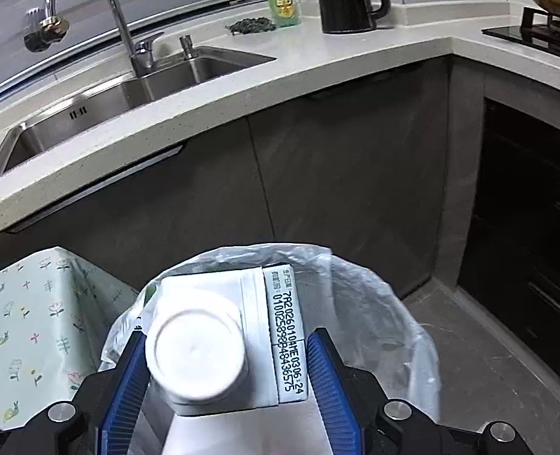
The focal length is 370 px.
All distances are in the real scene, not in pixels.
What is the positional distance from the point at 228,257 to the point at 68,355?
0.540 ft

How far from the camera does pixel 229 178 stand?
0.592 metres

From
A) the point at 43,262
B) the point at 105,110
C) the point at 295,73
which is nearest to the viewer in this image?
the point at 43,262

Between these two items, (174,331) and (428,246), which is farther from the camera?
(428,246)

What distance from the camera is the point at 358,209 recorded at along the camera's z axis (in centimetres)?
78.7

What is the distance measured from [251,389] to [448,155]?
0.912 metres

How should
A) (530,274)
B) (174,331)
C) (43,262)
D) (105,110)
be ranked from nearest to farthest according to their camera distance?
(174,331) → (43,262) → (530,274) → (105,110)

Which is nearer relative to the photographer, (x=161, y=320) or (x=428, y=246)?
(x=161, y=320)

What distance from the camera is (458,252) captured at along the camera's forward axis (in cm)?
99.6

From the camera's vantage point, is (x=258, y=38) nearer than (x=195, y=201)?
No

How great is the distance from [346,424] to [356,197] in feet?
2.345

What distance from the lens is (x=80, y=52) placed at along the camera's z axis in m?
0.855

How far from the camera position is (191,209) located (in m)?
0.584

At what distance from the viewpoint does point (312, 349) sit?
0.109m

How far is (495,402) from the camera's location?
2.693 ft

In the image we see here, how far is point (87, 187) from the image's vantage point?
1.537 feet

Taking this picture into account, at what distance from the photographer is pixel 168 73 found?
859mm

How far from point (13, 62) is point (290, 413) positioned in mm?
1070

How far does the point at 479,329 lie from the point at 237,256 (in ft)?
3.268

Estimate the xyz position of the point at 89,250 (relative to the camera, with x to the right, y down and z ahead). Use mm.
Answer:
(-292, 34, 520)

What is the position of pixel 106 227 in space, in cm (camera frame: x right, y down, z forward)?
(-26.0, -0.2, 52.0)

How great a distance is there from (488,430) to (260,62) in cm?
69.1

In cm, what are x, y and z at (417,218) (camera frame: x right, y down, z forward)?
(35.8, -2.7, 92.3)
